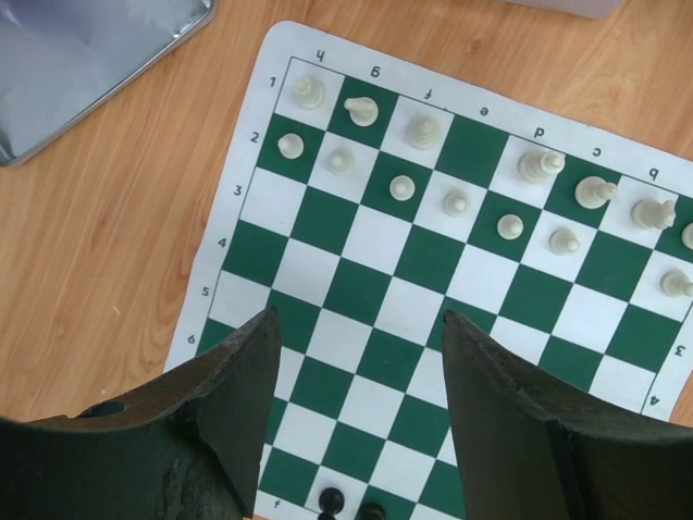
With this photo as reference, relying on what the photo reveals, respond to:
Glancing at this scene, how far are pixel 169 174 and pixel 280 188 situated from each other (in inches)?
3.10

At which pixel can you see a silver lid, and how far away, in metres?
(37, 64), 0.328 metres

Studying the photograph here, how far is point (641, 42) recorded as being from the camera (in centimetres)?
27.6

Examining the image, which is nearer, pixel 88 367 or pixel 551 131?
pixel 551 131

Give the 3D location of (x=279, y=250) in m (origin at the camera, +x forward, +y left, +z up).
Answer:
(0.321, 0.045, 0.006)

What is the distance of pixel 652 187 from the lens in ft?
0.93

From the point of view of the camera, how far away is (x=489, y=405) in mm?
92

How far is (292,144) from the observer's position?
0.30 meters

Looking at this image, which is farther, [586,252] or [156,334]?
[156,334]

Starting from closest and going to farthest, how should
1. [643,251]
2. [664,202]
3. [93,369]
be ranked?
[664,202] → [643,251] → [93,369]

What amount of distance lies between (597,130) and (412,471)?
10.16 inches

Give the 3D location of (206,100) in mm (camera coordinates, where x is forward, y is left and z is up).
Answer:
(318, 93, 106)

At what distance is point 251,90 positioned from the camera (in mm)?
311

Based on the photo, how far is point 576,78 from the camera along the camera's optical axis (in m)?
0.28

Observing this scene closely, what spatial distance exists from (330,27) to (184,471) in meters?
0.29

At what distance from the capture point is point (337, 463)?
335mm

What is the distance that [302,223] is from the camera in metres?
0.32

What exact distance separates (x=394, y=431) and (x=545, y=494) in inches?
10.85
